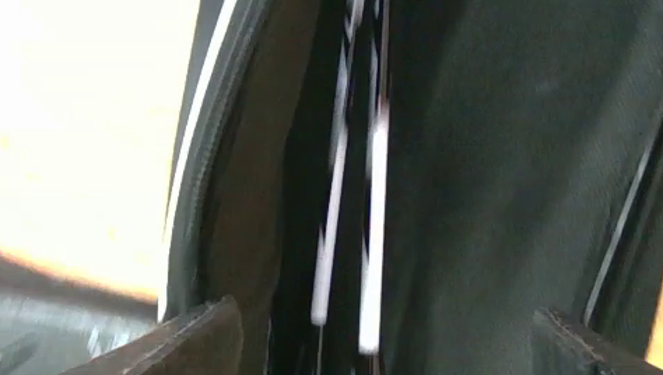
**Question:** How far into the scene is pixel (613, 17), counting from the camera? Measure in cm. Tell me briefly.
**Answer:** Roughly 19.4 centimeters from the viewpoint.

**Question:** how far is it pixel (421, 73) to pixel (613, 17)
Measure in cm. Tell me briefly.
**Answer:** Looks like 7.2 centimeters.

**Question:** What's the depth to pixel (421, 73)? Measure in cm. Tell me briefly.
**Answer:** Roughly 23.4 centimeters from the viewpoint.

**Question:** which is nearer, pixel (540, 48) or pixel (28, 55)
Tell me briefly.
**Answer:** Pixel (540, 48) is in front.

